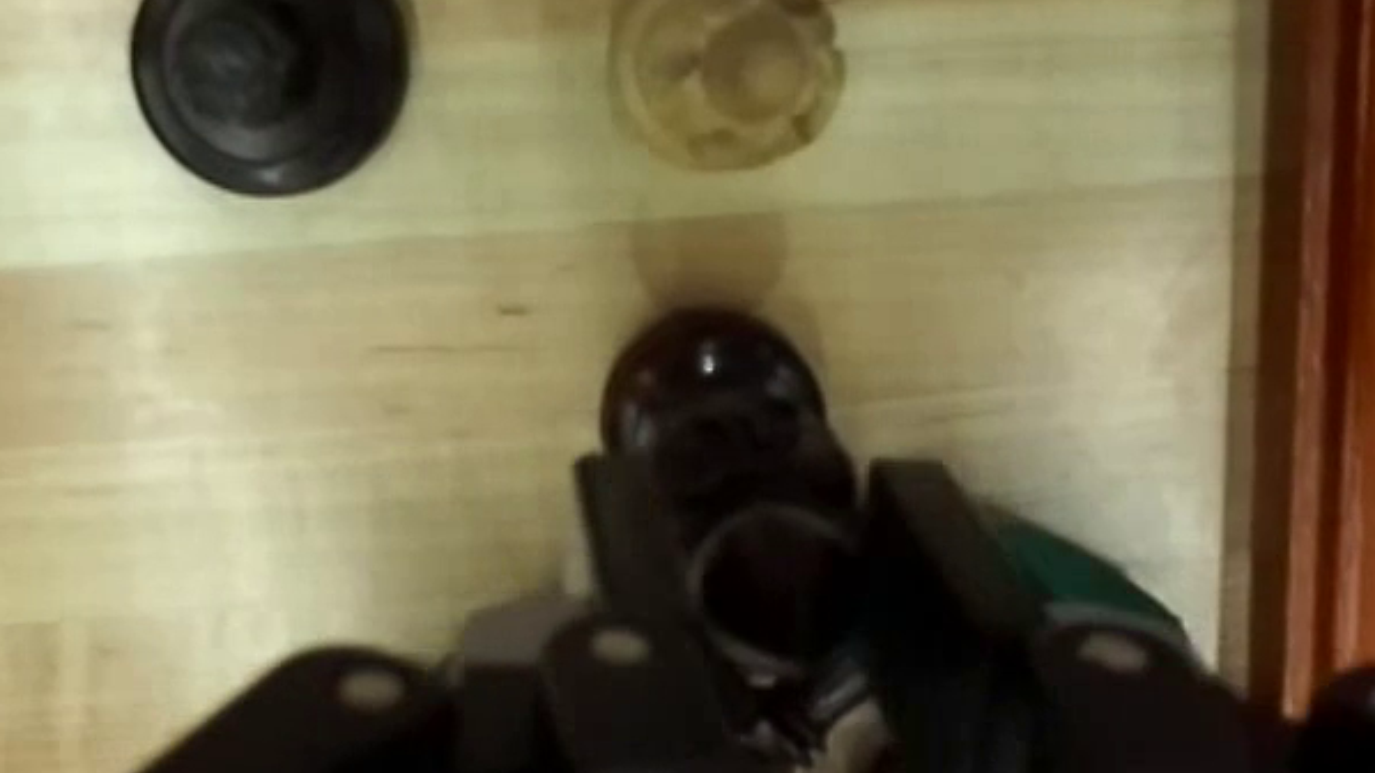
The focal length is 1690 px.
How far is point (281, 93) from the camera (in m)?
0.215
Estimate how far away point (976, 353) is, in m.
0.230
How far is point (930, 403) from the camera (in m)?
0.232
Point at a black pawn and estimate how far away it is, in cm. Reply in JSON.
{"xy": [265, 42], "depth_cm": 21.4}
